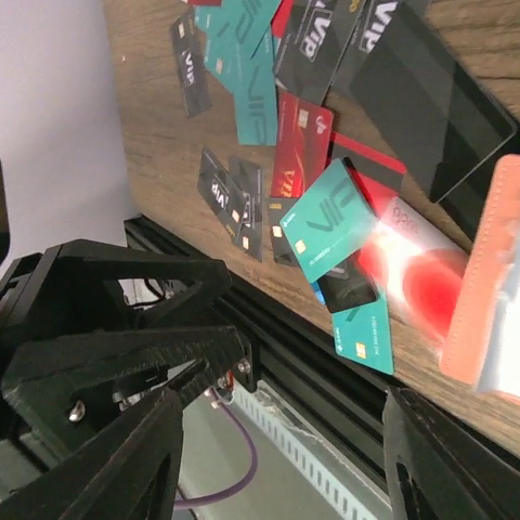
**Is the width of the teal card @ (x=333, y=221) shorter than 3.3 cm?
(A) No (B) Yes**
A

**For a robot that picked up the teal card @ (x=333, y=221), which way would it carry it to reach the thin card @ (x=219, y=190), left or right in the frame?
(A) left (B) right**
A

